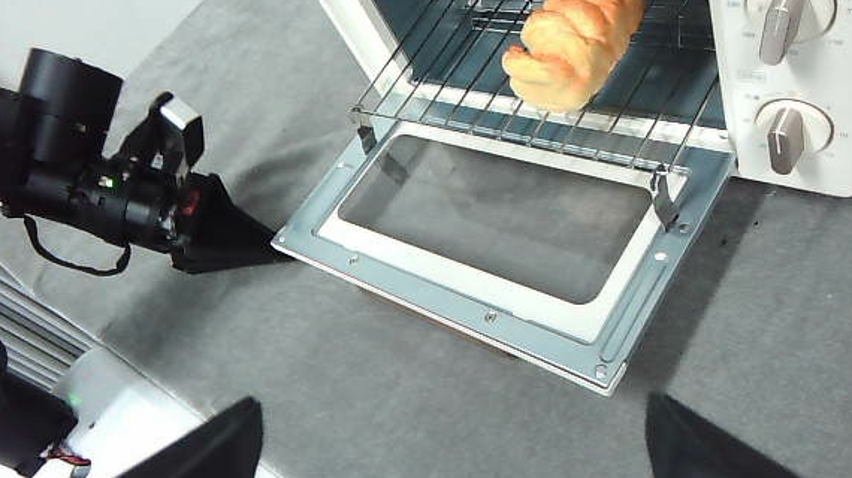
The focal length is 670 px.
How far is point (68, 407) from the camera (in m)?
0.541
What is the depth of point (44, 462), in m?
0.517
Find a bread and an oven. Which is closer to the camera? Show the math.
Bread: at (576, 39), depth: about 38.4 cm
Oven: at (535, 230), depth: about 47.5 cm
Comparison: 38.4 < 47.5
Closer: bread
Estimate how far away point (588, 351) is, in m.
0.360
